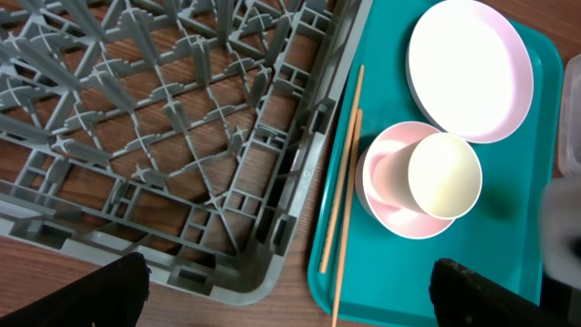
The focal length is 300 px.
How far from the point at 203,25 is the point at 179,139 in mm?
118

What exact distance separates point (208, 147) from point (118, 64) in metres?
0.11

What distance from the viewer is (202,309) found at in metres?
0.28

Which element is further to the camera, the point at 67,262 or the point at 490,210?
the point at 490,210

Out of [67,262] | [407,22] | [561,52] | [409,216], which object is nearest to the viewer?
[67,262]

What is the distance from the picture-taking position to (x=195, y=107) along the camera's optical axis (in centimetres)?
30.3

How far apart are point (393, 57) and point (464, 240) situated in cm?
24.1

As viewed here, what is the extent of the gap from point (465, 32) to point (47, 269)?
0.53 m

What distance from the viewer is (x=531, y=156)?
0.40m

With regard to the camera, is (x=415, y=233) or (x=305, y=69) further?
(x=305, y=69)

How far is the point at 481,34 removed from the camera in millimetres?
386

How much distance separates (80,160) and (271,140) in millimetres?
178

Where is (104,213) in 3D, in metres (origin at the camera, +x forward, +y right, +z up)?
(0.259, -0.164, -0.044)

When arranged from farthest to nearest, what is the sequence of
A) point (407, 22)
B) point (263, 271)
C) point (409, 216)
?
point (407, 22) > point (409, 216) > point (263, 271)

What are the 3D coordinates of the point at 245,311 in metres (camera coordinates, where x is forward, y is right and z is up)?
(0.294, -0.045, -0.148)

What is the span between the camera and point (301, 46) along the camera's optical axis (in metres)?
0.34

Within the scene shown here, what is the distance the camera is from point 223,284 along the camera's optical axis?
0.677 feet

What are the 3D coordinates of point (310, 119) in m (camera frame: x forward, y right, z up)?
(0.252, 0.017, 0.037)

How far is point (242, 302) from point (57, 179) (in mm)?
198

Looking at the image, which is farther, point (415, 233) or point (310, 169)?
point (415, 233)

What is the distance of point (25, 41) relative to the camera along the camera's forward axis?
0.639 feet

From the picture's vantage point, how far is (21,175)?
0.820 feet

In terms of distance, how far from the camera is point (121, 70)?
0.911 feet
